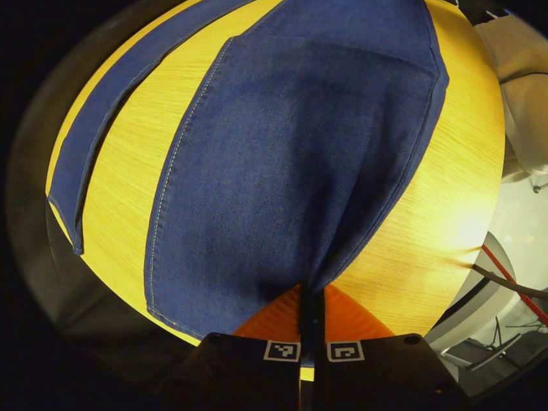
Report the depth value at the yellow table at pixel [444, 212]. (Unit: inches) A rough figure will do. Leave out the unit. 4
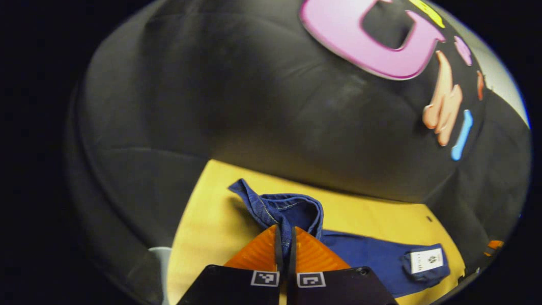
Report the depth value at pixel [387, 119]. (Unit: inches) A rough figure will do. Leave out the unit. 11
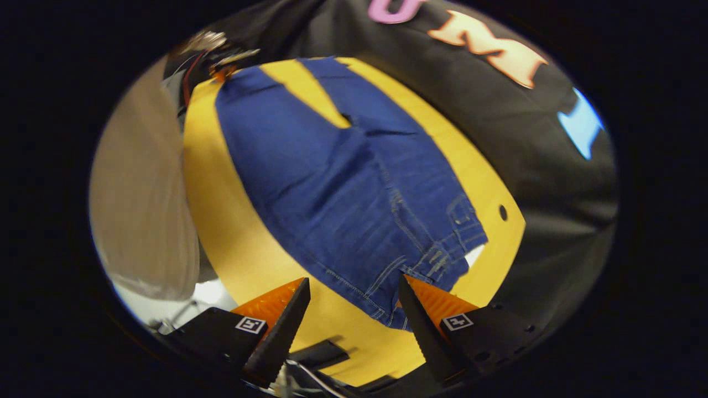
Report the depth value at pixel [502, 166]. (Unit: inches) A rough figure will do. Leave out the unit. 16
